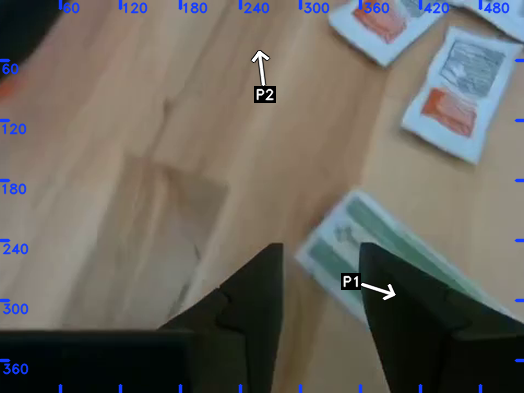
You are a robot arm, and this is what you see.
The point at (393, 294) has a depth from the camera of 77 mm.
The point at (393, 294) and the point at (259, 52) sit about 112 mm from each other.
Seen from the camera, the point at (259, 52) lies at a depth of 147 mm.
